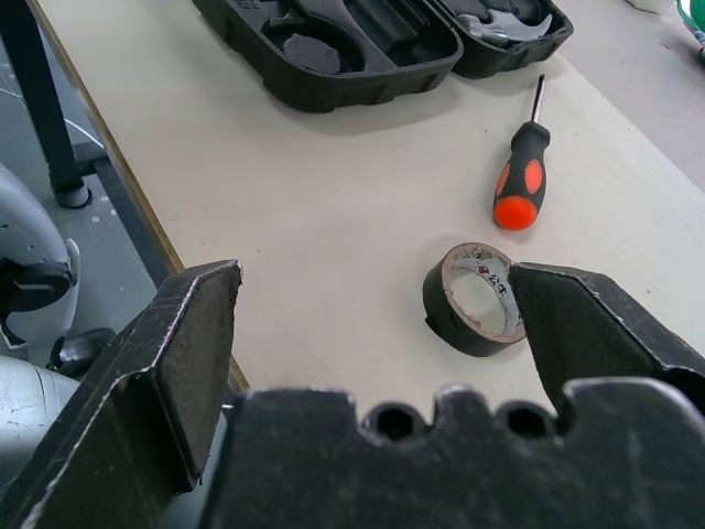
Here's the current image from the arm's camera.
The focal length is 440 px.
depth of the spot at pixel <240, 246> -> about 19.0 cm
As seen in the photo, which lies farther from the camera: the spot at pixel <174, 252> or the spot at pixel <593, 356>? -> the spot at pixel <174, 252>
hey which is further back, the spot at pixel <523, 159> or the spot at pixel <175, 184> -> the spot at pixel <523, 159>
